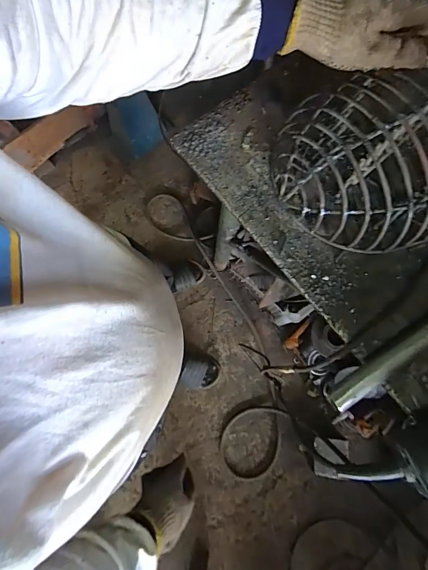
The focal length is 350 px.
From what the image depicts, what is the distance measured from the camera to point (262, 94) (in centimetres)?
45.0

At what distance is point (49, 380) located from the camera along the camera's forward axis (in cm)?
25.4

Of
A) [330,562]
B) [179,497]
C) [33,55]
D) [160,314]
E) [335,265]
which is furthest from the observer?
[330,562]

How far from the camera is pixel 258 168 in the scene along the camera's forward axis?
1.444 ft

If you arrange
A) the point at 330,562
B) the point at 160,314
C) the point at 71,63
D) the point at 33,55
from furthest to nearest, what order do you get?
1. the point at 330,562
2. the point at 160,314
3. the point at 71,63
4. the point at 33,55

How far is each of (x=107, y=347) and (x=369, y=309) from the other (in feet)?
0.977

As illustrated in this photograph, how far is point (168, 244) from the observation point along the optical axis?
1483 mm

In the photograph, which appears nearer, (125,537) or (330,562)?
(125,537)

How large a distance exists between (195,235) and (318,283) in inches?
35.90

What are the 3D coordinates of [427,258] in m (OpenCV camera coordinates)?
(0.259, -0.039, 0.434)

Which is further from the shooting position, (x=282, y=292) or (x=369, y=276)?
(x=282, y=292)

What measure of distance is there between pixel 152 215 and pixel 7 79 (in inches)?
45.31

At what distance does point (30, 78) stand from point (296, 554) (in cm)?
139.2

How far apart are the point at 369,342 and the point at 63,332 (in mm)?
327

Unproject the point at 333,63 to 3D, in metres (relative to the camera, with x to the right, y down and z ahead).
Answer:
(0.113, -0.211, 0.296)

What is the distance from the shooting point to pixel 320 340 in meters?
1.164

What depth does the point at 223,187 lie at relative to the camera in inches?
17.04

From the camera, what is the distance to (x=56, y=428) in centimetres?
26.6

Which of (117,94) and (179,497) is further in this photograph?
(179,497)

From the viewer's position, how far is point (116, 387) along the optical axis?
29.6cm

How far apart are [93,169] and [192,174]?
416 millimetres

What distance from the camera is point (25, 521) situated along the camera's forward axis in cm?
24.2

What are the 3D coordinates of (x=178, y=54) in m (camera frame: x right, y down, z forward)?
(-0.032, -0.206, 0.273)
